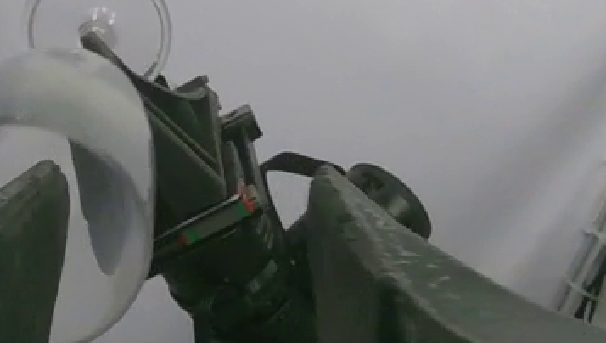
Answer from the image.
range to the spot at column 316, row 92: 776 mm
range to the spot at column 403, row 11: 772 mm
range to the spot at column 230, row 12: 749 mm
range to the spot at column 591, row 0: 795 mm
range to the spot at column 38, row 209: 121 mm
